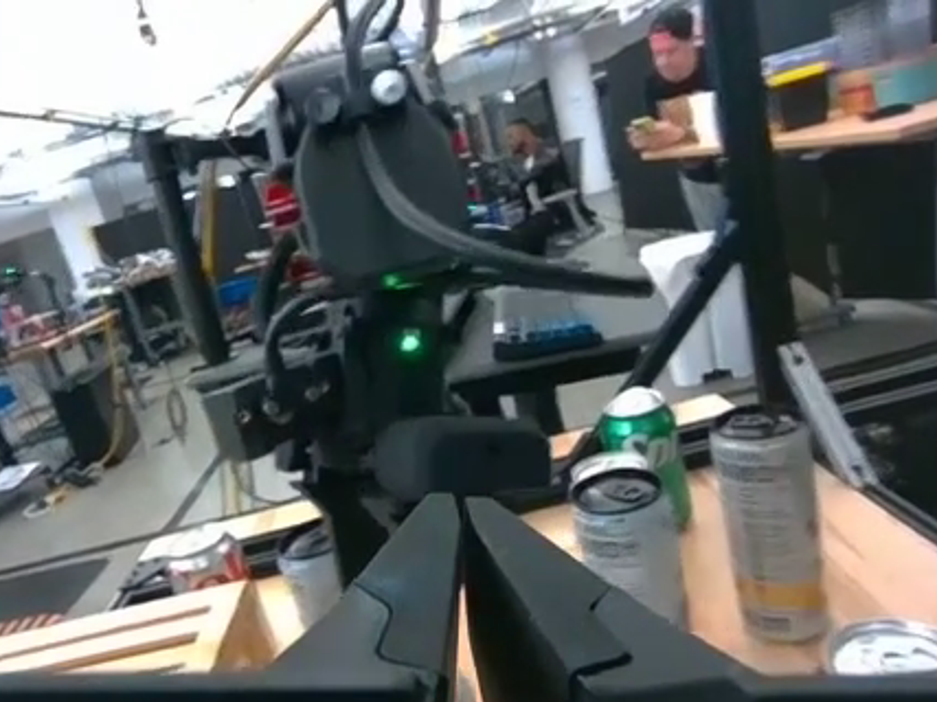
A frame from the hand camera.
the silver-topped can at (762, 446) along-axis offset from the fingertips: 31cm
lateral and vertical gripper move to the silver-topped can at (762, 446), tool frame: right: 22cm, down: 12cm
